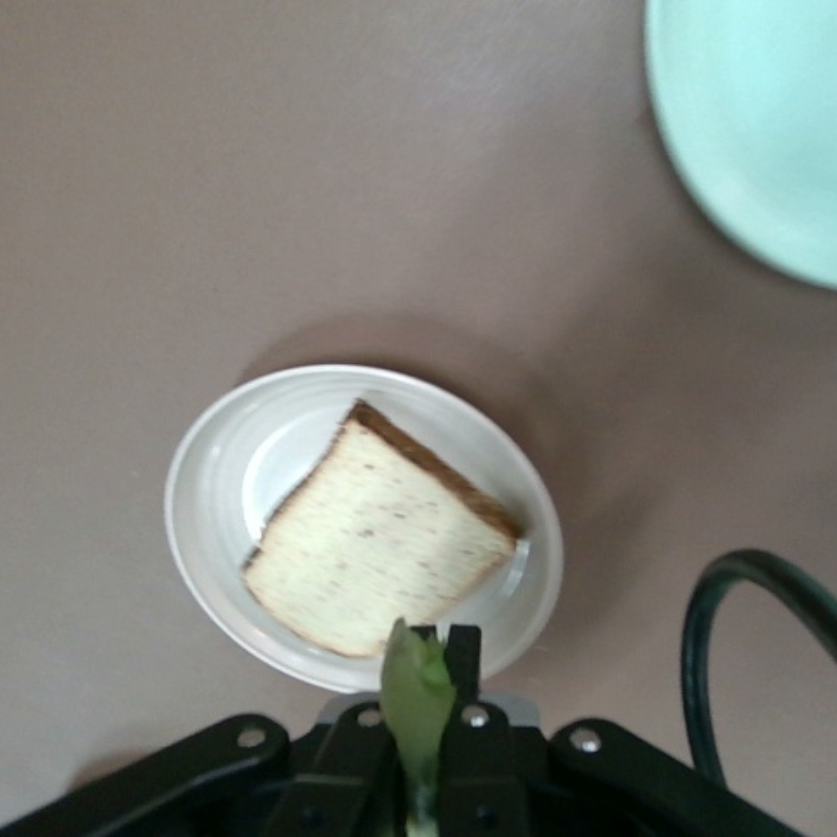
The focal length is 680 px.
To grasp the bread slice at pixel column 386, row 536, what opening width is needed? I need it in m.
0.101 m or so.

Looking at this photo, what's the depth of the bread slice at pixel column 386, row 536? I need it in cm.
Its depth is about 34.2 cm.

